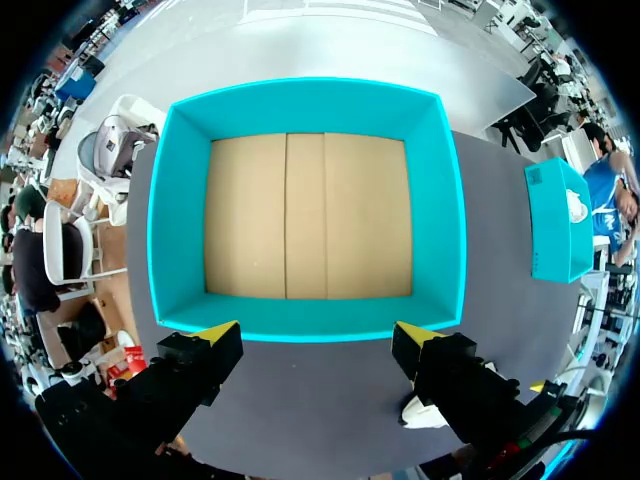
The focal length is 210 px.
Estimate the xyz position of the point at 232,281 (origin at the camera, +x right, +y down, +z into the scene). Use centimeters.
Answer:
(-14.3, 6.1, 33.0)

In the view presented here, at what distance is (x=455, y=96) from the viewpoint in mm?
384

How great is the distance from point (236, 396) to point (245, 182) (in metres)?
0.425

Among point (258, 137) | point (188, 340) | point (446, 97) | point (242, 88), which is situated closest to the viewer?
point (188, 340)

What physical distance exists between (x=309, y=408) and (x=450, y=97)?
84.8 cm

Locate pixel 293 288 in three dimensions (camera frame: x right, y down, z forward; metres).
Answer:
(-0.039, 0.069, 0.330)

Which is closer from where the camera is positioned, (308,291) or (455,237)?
(455,237)

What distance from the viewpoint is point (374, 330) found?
204 millimetres

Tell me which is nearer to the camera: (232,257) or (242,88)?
(242,88)

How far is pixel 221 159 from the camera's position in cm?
32.8

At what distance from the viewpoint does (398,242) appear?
33.4 cm

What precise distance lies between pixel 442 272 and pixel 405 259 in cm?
9.4

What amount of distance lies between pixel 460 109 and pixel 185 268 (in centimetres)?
77.9

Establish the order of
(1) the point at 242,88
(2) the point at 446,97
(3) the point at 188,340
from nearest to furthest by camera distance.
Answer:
(3) the point at 188,340
(1) the point at 242,88
(2) the point at 446,97

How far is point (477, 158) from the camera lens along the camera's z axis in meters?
0.342

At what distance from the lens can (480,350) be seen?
343mm

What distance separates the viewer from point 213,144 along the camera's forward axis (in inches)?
12.91

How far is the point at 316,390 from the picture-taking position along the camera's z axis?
1.109 ft

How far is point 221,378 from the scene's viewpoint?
75 mm

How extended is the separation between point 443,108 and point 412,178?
0.455ft

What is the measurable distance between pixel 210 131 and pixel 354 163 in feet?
0.836

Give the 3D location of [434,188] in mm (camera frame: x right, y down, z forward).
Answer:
(160, -78, 253)
